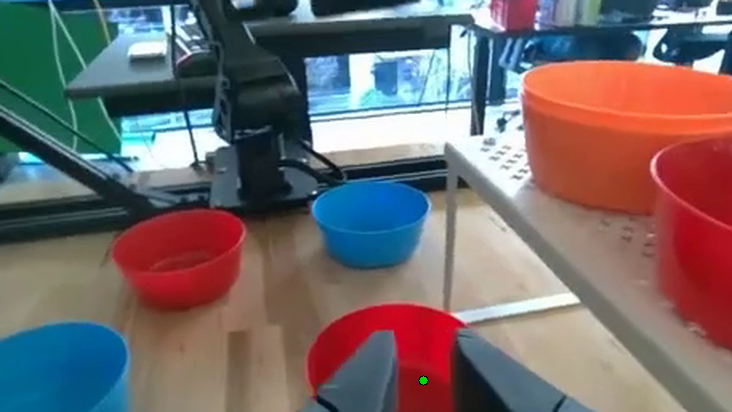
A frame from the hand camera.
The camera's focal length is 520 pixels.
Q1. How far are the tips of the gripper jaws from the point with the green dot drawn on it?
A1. The distance separating the point with the green dot drawn on it from the fingertips is 279 millimeters.

